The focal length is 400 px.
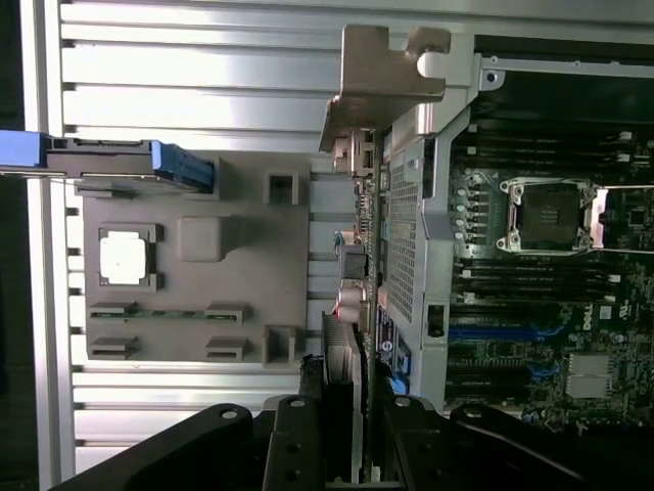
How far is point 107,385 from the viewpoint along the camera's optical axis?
0.409m

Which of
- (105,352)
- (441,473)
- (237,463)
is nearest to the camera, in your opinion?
(441,473)

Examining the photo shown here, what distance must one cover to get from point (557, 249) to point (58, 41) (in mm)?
523

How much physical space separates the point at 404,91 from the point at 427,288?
6.38 inches

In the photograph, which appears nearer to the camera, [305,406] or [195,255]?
[305,406]

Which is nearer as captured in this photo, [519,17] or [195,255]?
[195,255]

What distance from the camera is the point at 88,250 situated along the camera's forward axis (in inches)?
15.33

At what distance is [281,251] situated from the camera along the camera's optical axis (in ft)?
1.310

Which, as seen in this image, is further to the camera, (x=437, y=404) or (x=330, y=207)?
(x=330, y=207)

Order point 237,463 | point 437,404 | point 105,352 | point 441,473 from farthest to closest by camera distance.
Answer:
1. point 105,352
2. point 437,404
3. point 237,463
4. point 441,473

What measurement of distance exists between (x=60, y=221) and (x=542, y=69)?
1.402 feet

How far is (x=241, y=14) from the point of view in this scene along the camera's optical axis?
0.383m

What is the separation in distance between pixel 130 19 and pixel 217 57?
0.295 feet

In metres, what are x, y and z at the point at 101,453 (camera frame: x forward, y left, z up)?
(0.415, 0.234, -0.212)

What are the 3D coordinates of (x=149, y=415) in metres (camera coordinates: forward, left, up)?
(0.412, 0.182, -0.171)

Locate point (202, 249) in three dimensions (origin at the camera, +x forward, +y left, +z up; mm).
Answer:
(256, 78, 1)

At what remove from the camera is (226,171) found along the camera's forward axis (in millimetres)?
374

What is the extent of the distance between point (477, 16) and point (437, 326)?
1.050ft

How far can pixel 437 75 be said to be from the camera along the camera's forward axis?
23.0 cm

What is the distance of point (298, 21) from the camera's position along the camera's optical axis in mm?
385

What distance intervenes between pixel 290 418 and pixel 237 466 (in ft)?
0.055

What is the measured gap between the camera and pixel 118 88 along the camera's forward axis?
0.387 metres

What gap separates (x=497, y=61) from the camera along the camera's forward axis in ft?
0.760
